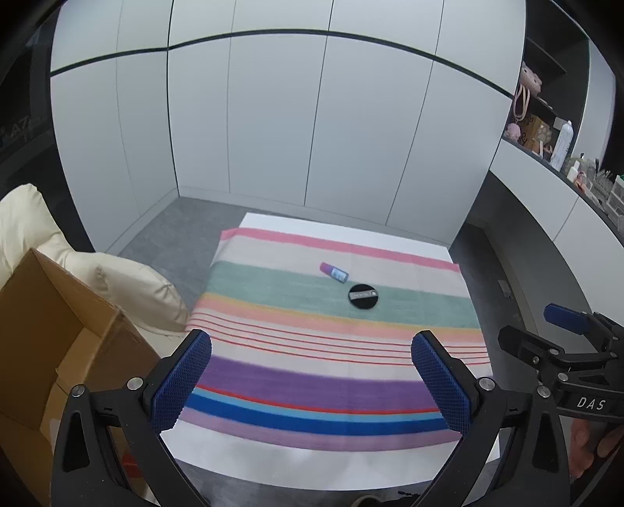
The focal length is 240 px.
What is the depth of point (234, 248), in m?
0.484
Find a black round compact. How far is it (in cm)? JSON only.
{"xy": [362, 295], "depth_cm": 41.8}
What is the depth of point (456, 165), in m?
0.944
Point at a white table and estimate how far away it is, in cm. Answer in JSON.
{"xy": [295, 463], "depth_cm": 22.4}
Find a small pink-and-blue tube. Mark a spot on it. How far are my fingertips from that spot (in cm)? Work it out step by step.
Where the fingertips would meet: pixel (309, 326), depth ≈ 13.1 cm
Small pink-and-blue tube: pixel (334, 271), depth ≈ 45.0 cm
Ahead = object depth - fingertip depth = 45.0 - 13.1 = 31.9 cm
Right of the fingertips ≈ 4.6 cm
Down from the fingertips ≈ -2.0 cm
Distance = sqrt(ahead^2 + right^2 + down^2) = sqrt(31.9^2 + 4.6^2 + (-2.0)^2) = 32.3 cm
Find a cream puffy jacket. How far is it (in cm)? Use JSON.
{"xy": [128, 288], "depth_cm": 32.1}
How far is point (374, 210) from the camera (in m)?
1.243
